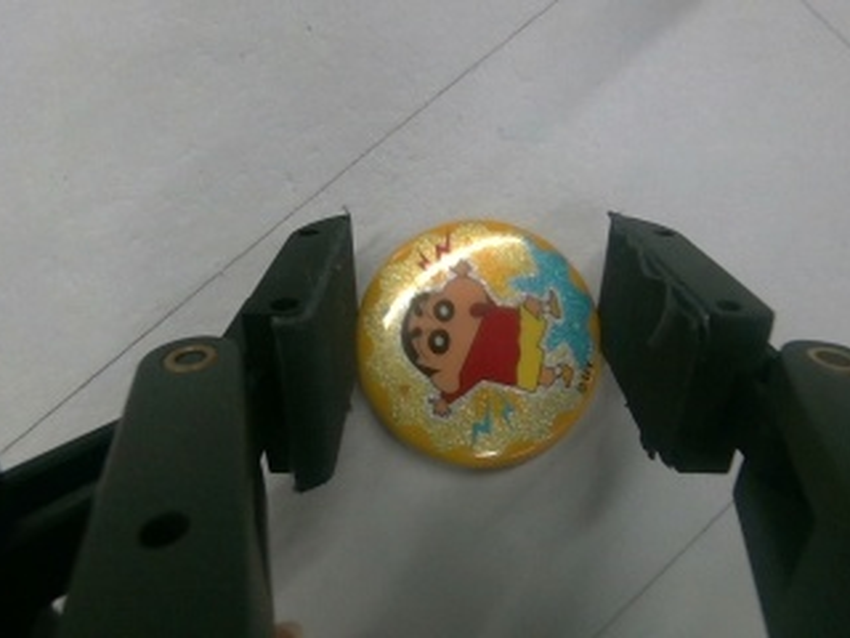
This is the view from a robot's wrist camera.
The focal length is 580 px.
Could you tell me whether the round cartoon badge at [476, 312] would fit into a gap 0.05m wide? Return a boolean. true
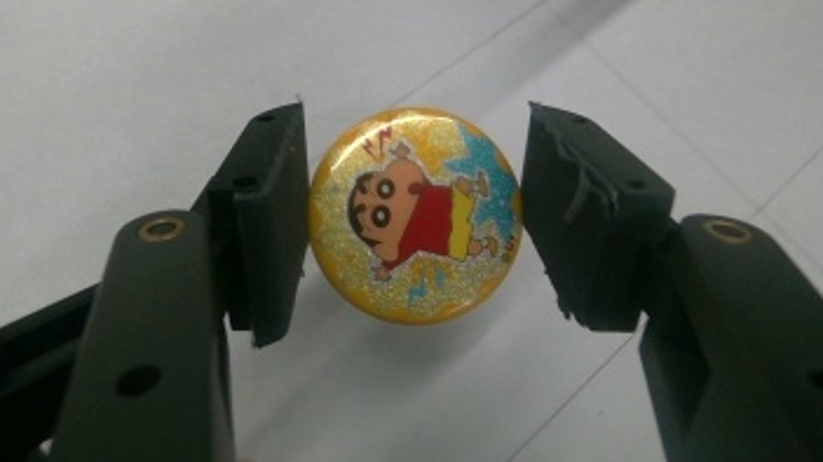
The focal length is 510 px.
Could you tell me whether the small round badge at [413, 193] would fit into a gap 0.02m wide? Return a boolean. false
